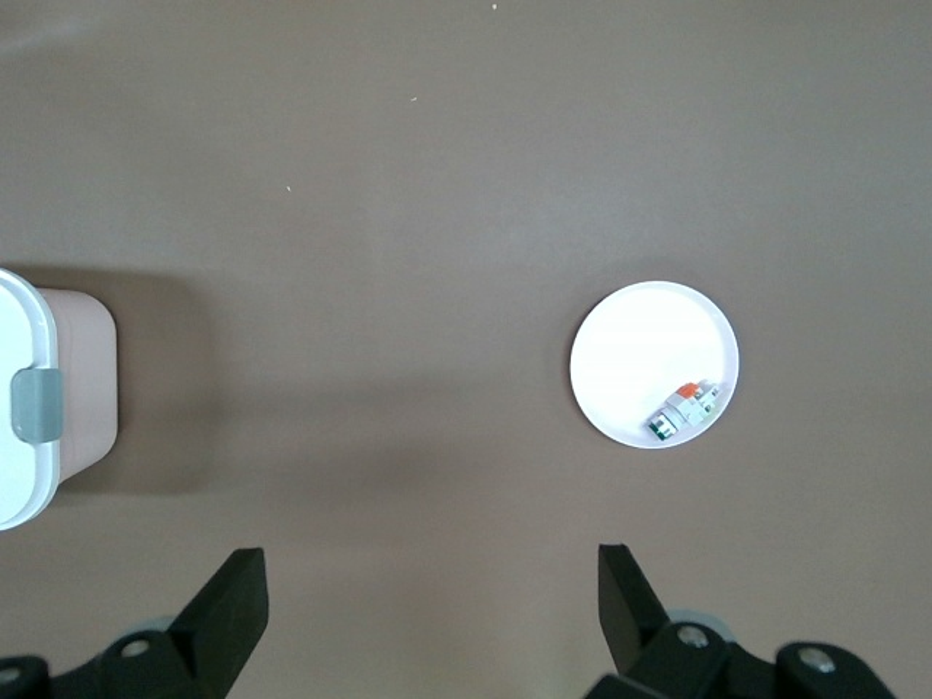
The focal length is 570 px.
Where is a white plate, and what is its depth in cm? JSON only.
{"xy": [656, 335], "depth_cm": 62.6}
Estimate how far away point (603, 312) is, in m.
0.620
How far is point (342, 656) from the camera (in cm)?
67.1
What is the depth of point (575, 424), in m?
0.641
